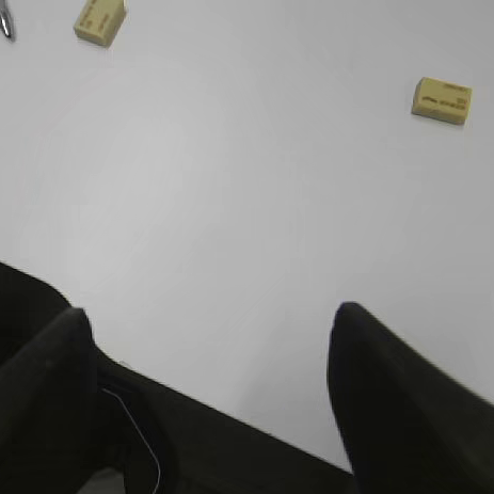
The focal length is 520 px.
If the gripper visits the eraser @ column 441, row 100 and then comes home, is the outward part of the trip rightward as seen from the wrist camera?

yes

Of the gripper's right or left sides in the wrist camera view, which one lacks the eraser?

left

